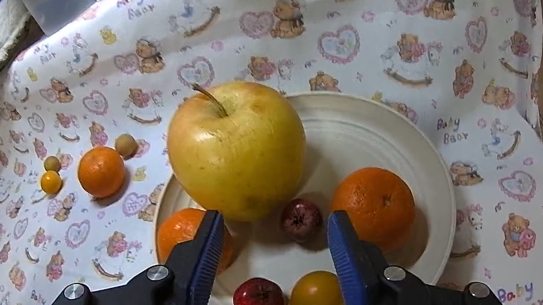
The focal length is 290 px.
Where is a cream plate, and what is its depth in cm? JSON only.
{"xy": [352, 133], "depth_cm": 22.2}
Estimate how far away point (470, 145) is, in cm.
22.4
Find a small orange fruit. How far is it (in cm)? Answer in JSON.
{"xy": [378, 202], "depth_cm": 14.2}
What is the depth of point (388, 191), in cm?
14.5
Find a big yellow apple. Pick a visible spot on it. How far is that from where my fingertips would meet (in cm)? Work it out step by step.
Where the fingertips would meet: at (279, 222), depth ≈ 12.9 cm
Big yellow apple: at (235, 137), depth ≈ 15.4 cm
Forward = object depth - fingertip depth = 15.4 - 12.9 = 2.5 cm
Right of the fingertips ≈ -2.3 cm
Down from the fingertips ≈ -3.9 cm
Straight-line distance = √(forward² + right² + down²) = √(2.5² + (-2.3)² + (-3.9)²) = 5.2 cm
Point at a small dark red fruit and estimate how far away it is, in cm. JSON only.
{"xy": [259, 299], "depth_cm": 13.7}
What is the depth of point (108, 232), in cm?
22.3
